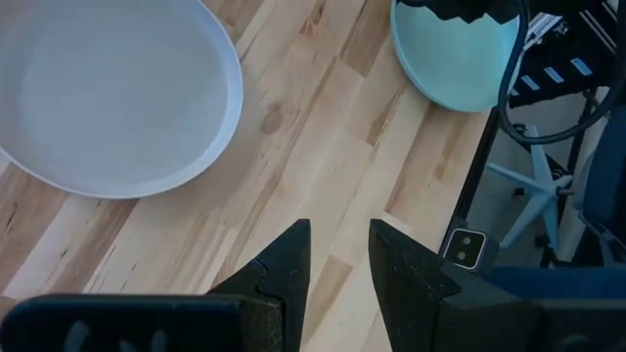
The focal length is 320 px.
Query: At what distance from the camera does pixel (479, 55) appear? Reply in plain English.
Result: About 0.418m.
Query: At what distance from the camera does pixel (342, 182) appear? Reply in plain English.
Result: About 0.339m.
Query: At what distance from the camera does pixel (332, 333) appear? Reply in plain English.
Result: About 0.326m.
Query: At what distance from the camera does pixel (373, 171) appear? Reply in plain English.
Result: About 0.354m.
